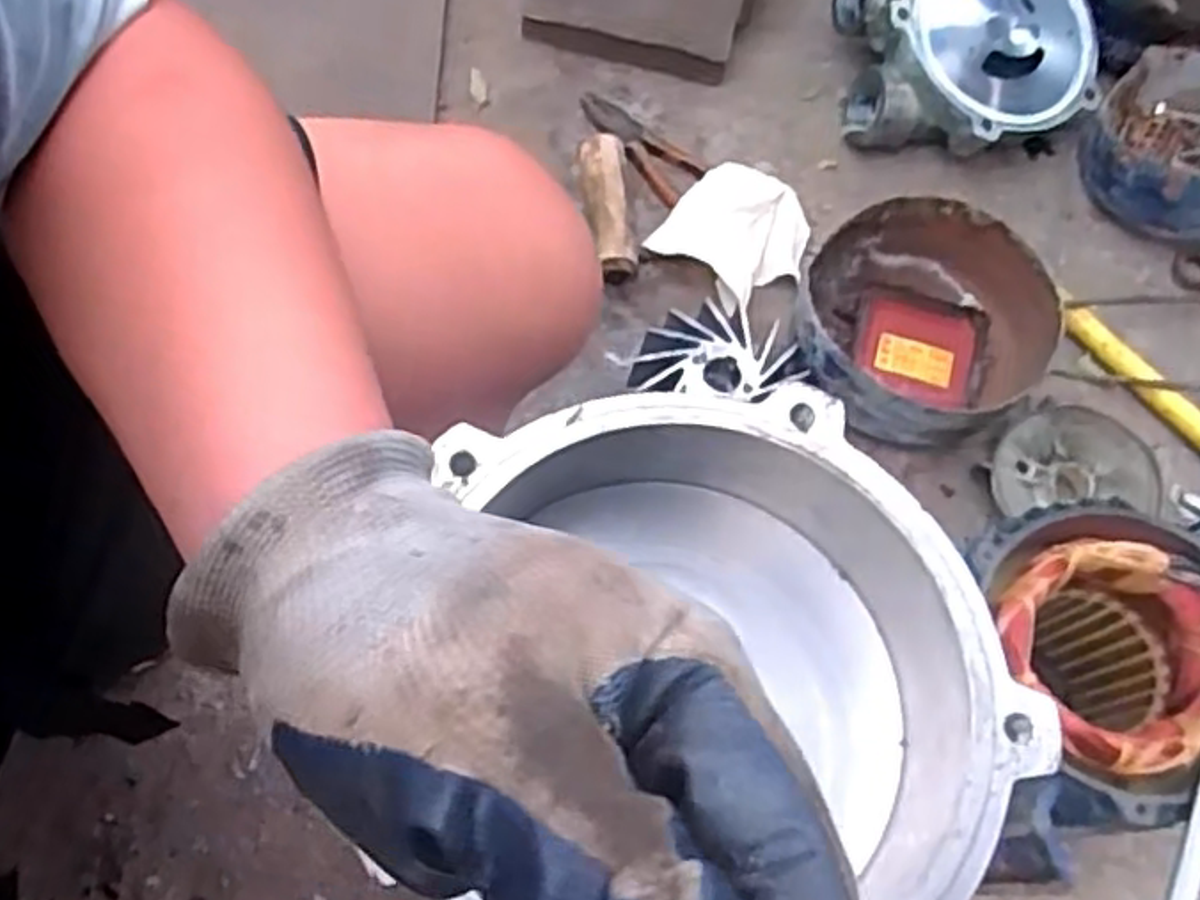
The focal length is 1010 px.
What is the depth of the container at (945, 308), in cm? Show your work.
Edge pixels: (801, 323), (1061, 323)
Physical size ≈ 21.6 cm
Apparent size = 1061 − 801 = 260 px
Distance from the camera = focal length × physical size ÷ apparent size = 1010 × 21.6 ÷ 260 = 83.9 cm
